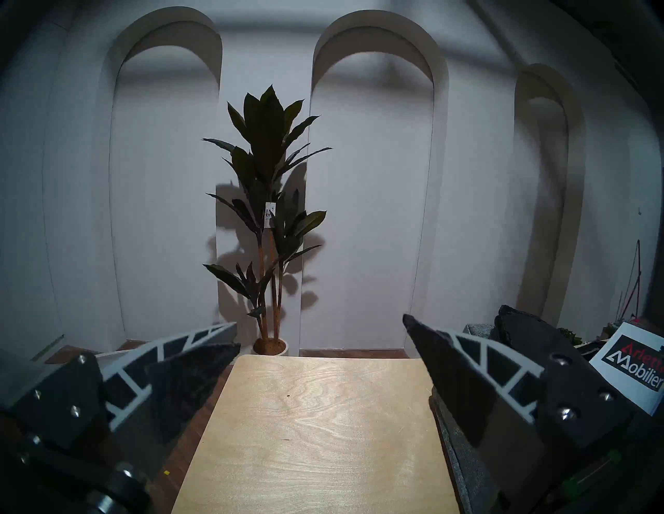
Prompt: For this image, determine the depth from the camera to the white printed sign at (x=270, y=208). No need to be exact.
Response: 123 cm

